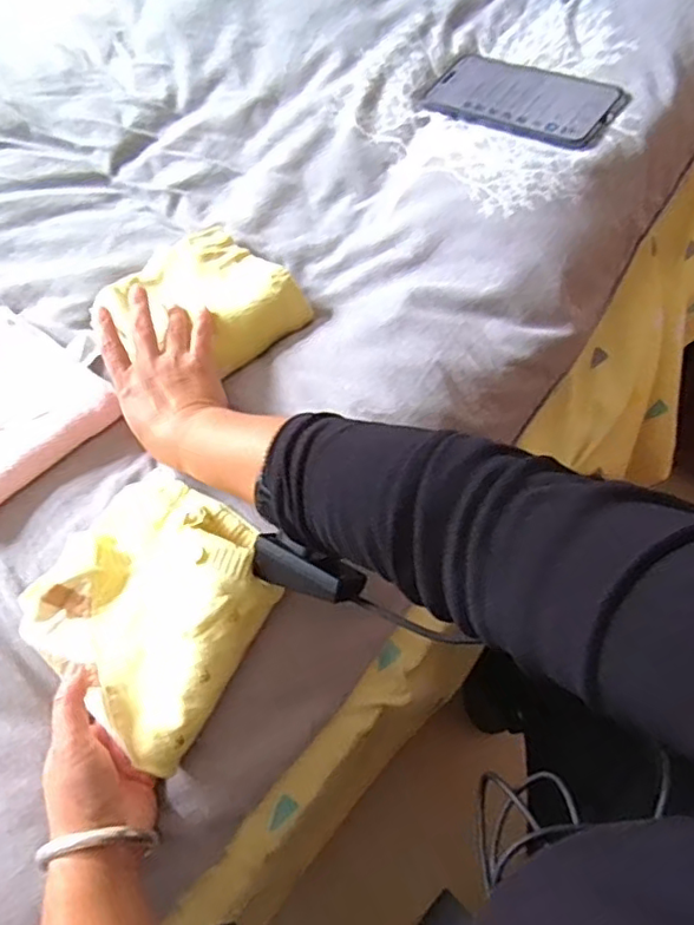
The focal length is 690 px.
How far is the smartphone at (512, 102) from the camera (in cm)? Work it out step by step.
Edge pixels: (435, 82), (612, 122)
Actual size across the line of sight ≈ 16.0 cm
Size in pixels = sqrt((612 - 435)^2 + (122 - 82)^2) = 181 px
Distance from the camera = focal length * actual size / size in pixels = 690 * 16.0 / 181 = 61.0 cm
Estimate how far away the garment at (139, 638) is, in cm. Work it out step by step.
Edge pixels: (258, 531), (88, 709)
Actual size across the line of sight ≈ 16.3 cm
Size in pixels = sqrt((258 - 88)^2 + (709 - 531)^2) = 246 px
Distance from the camera = focal length * actual size / size in pixels = 690 * 16.3 / 246 = 45.7 cm
